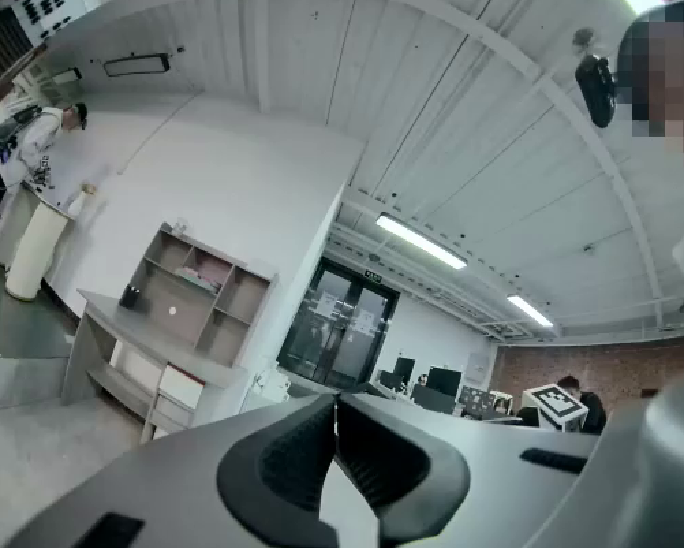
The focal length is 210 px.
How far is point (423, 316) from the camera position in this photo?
434.3 cm

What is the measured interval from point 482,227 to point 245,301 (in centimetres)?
260.5

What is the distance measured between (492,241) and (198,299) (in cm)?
309.8

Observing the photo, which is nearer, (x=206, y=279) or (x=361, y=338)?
(x=206, y=279)

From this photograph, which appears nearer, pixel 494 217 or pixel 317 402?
pixel 317 402

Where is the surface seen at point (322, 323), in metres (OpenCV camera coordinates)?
(-0.375, 0.963, 3.944)

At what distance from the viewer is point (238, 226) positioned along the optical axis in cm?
134.1

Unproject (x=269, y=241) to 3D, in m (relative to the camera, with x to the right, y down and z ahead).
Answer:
(-0.491, -0.230, 1.363)

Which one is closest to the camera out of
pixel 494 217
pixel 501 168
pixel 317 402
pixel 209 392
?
pixel 317 402

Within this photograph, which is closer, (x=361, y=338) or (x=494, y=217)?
(x=494, y=217)

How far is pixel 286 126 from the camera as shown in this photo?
1707 mm

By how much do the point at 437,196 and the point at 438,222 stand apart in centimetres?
42.2

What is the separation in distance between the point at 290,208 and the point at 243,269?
1.910 ft

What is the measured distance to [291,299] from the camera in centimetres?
169.7

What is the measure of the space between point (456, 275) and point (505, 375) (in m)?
3.112

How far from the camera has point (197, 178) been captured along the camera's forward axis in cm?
137.1

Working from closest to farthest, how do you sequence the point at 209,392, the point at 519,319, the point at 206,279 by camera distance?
the point at 209,392, the point at 206,279, the point at 519,319

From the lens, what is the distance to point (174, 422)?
628mm

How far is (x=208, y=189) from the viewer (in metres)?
1.366

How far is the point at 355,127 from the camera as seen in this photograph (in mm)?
1775

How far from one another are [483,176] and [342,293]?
3.156 metres

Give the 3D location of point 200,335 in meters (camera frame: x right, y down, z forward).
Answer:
(-0.800, 0.332, 0.984)

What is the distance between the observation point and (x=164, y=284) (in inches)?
43.84
